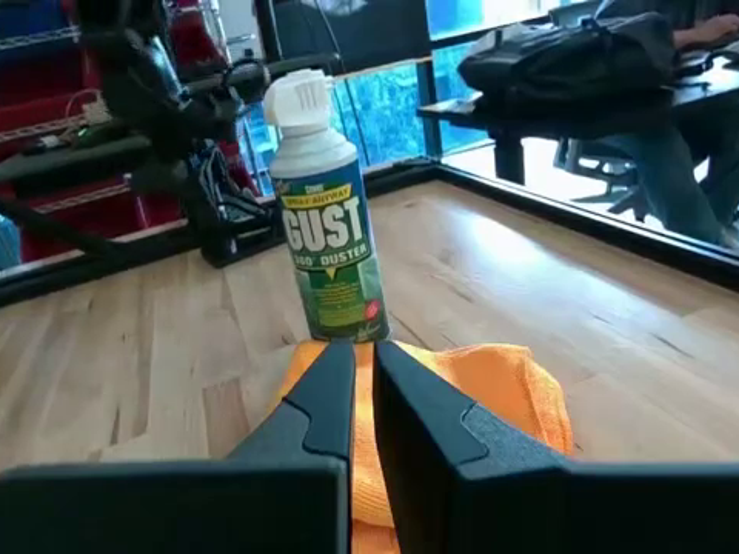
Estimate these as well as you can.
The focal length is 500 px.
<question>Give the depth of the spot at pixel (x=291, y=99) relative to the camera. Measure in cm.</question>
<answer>33.7 cm, roughly.</answer>
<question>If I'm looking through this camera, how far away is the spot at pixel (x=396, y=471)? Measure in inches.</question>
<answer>I'd estimate 3.1 in.</answer>
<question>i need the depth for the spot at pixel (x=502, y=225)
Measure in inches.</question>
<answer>The camera is 23.1 in from the spot at pixel (x=502, y=225).</answer>
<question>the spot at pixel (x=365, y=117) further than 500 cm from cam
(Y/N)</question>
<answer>N.</answer>
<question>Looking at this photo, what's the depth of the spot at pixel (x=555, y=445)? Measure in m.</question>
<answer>The depth is 0.267 m.</answer>
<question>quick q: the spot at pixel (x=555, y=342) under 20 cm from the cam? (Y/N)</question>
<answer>N.</answer>
